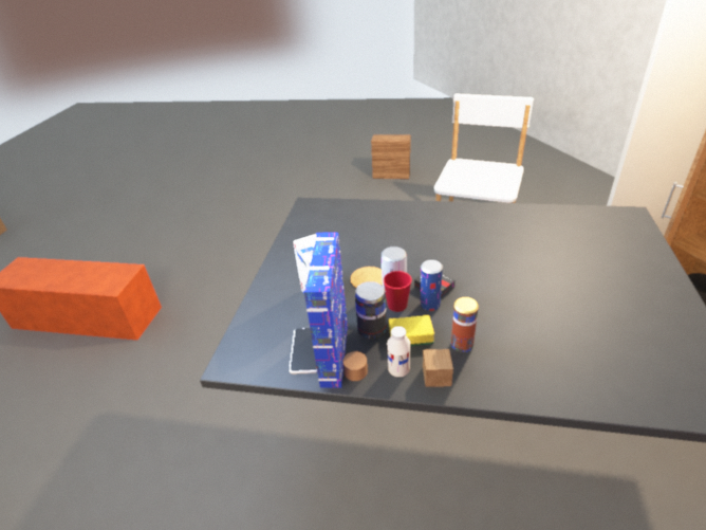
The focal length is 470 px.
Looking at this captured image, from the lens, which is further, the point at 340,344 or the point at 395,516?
the point at 395,516

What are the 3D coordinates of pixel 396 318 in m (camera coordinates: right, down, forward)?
(0.110, 0.136, 1.188)

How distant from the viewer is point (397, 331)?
1034 mm

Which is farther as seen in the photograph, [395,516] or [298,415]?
[298,415]

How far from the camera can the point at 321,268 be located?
96.1cm

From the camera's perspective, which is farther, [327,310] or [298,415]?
[298,415]

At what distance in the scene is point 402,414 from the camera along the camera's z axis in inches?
79.80

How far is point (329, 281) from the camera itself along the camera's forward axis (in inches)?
36.36

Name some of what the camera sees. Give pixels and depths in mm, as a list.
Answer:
- jar [371,310]: 1122 mm
- can [464,324]: 1072 mm
- cylinder [355,366]: 1069 mm
- coaster [366,276]: 1382 mm

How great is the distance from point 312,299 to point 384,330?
32.4 cm

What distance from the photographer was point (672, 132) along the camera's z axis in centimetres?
217.9

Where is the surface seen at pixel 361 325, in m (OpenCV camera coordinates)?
(0.022, 0.148, 1.163)

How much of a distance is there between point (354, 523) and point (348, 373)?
0.899 meters

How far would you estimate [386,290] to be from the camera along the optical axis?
4.020 feet

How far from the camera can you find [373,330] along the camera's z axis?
116.2 centimetres

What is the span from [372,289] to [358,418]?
1.072 metres

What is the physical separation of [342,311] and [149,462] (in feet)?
4.341

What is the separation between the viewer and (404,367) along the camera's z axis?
3.512ft
